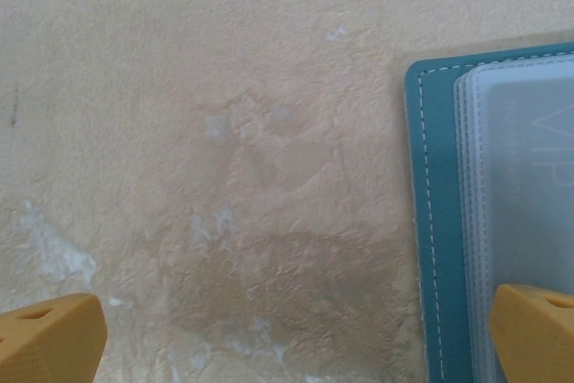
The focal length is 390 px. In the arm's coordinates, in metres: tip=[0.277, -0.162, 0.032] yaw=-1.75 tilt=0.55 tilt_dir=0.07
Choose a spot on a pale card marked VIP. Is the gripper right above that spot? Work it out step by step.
Pale card marked VIP: pixel (549, 176)
Where the gripper would land: (302, 289)
Offset right in the picture ≈ 0.061 m
Offset up in the picture ≈ 0.031 m
Picture right, in the arm's axes = (cos(yaw), sin(yaw)) = (cos(-1.75), sin(-1.75)) = (-0.178, -0.984)
Picture up, in the arm's axes = (-sin(yaw), cos(yaw)) = (0.984, -0.178)
Move = offset right × picture right + offset up × picture up = 0.061 × (-0.178, -0.984) + 0.031 × (0.984, -0.178) = (0.020, -0.066) m
Goal = tip + move = (0.277, -0.162) + (0.020, -0.066) = (0.297, -0.228) m
Length of the move = √(0.020² + (-0.066)²) = 0.069 m
Lined up (within 0.02 m)? 0.069 ≥ 0.02, so no
